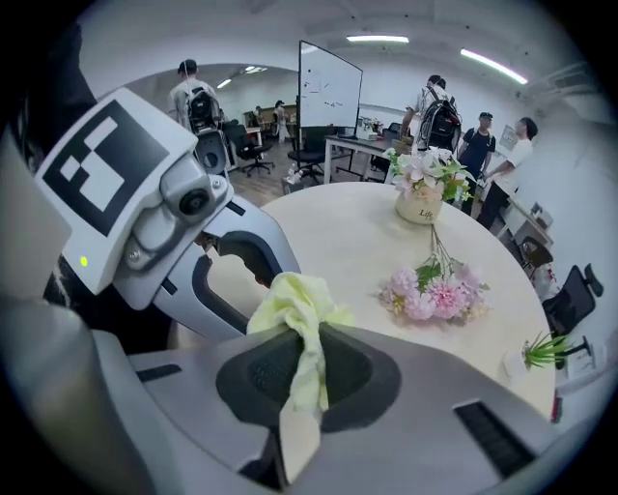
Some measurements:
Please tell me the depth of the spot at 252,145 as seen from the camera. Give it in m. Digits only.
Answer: 2.351
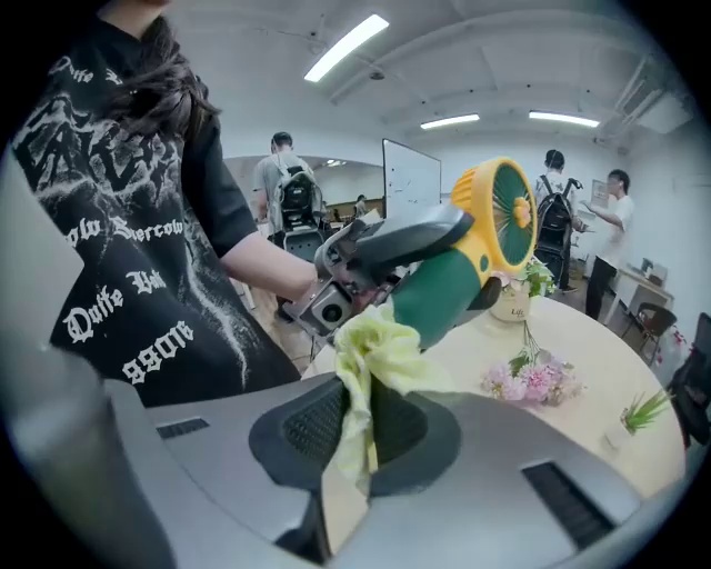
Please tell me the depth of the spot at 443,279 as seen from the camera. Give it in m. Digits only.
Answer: 0.087
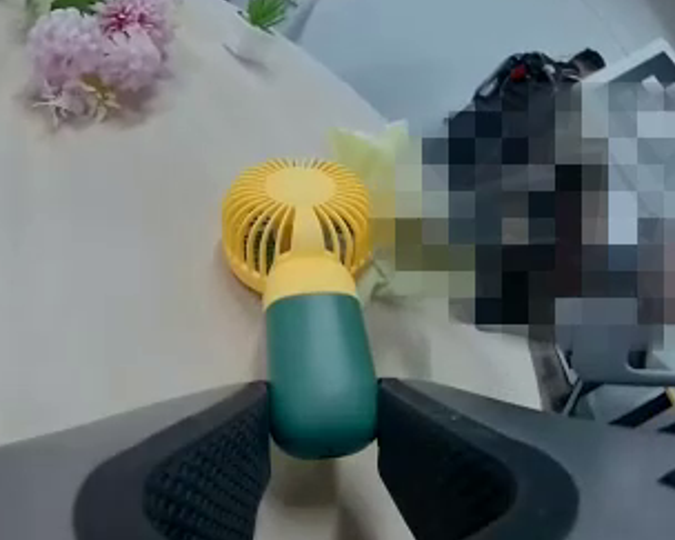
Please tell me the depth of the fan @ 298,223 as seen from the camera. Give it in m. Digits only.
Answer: 0.123
